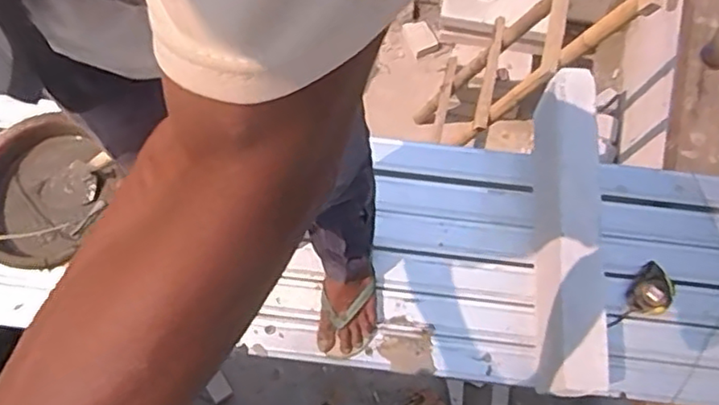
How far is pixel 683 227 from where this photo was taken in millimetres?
1266

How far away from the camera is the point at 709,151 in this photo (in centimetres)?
135.1

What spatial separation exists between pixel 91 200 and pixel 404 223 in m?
0.60

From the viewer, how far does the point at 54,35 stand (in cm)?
42.7

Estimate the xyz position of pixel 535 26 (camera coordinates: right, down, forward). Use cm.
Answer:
(74.7, -74.1, 265.9)

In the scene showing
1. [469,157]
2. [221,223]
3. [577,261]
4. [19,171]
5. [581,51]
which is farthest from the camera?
[581,51]

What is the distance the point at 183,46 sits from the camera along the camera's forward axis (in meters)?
0.20

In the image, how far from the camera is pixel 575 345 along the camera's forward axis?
1019 mm

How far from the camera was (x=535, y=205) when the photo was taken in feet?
4.26

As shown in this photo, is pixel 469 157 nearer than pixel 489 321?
No

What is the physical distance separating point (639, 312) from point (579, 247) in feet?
0.82

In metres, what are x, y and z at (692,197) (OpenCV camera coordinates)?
(0.691, -0.010, 1.290)

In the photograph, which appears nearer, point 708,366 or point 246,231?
point 246,231

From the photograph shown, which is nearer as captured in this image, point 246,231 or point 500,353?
point 246,231

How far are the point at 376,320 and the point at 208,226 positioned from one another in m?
1.03

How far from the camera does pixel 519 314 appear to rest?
123.1 centimetres

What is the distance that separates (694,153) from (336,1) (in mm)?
1387

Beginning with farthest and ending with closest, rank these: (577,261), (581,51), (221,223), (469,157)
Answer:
(581,51) > (469,157) > (577,261) > (221,223)

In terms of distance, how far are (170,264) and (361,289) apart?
3.191ft

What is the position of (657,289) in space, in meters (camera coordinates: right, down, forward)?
(0.565, 0.164, 1.183)

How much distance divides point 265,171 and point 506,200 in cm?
114.0

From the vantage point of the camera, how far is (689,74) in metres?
1.46

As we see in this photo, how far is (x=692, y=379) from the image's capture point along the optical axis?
1.16 metres
